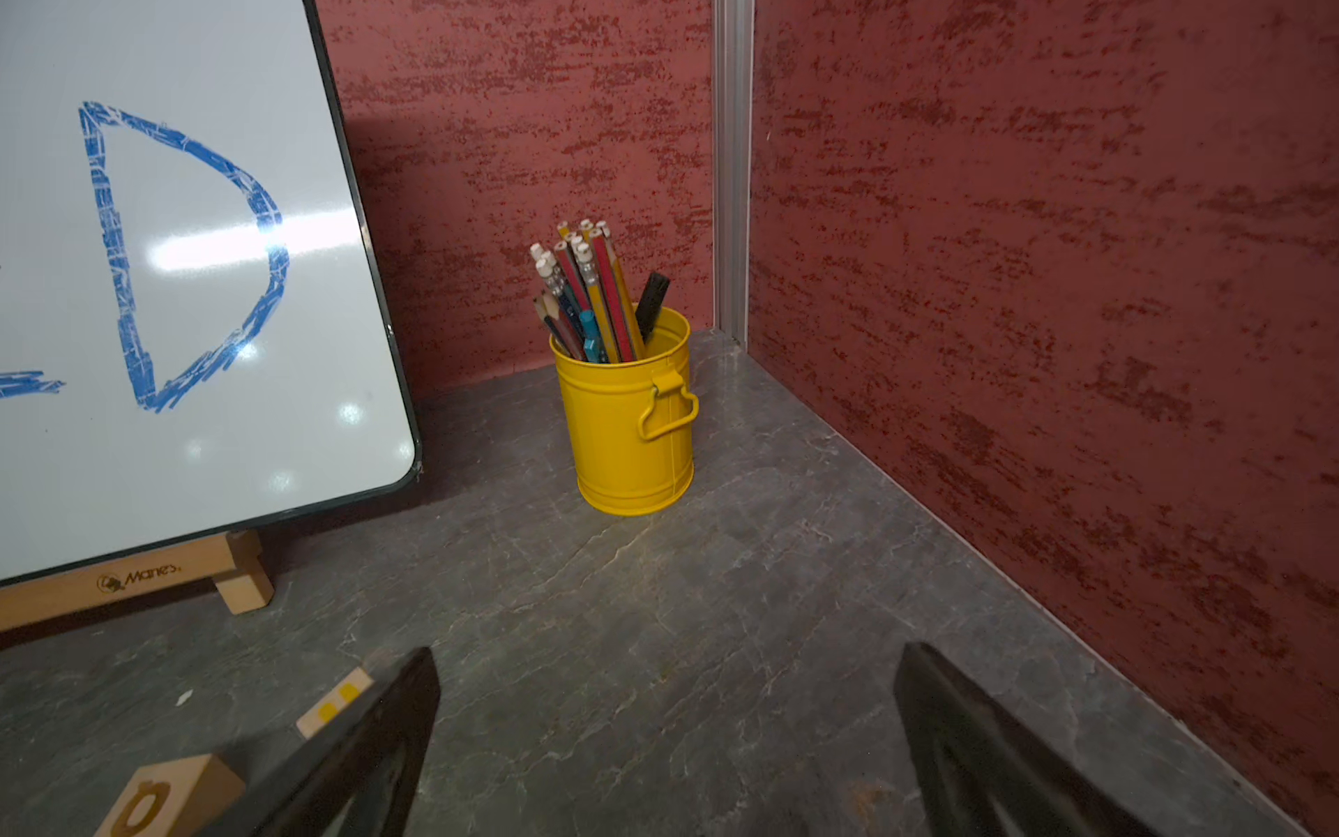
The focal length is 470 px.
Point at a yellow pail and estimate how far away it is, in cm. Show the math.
Location: (630, 405)
Edge pixels: (568, 428), (698, 402)
Apparent size = √((698 − 568)² + (428 − 402)²) = 133 px
Real size ≈ 8.9 cm
Distance = focal length × real size / apparent size = 470 × 8.9 / 133 = 31.5 cm
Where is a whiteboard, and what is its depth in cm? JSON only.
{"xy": [206, 402], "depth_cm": 27.1}
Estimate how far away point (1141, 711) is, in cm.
21.5
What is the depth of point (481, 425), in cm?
44.6
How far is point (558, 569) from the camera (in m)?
0.30
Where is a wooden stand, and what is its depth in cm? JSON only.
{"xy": [220, 556], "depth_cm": 26.1}
